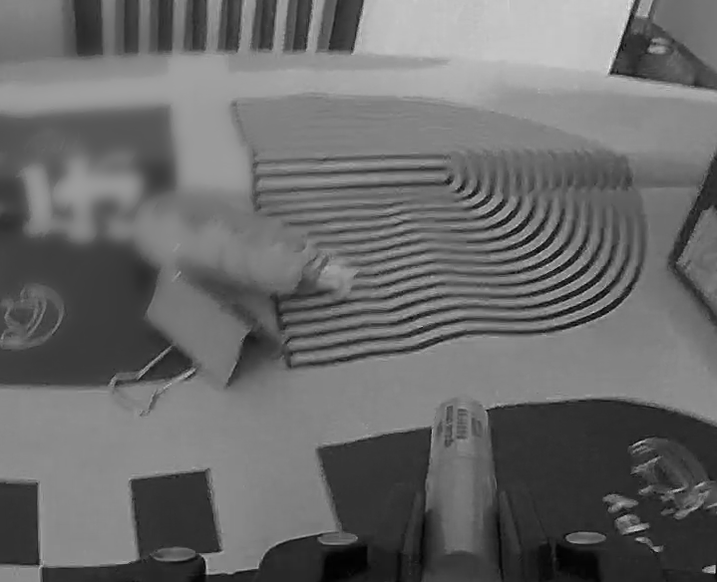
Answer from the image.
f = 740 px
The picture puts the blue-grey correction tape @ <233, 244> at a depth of 310 mm.
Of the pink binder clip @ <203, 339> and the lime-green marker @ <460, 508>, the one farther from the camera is the pink binder clip.
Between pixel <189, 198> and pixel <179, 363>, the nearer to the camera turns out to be pixel <179, 363>.
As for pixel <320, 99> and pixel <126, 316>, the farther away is pixel <320, 99>.
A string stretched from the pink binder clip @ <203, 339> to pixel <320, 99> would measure 224 mm.
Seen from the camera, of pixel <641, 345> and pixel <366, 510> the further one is pixel <641, 345>.
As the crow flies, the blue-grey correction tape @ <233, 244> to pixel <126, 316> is 54 mm.
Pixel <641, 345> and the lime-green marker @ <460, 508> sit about 220 mm from each other.
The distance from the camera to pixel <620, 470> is 266 mm.
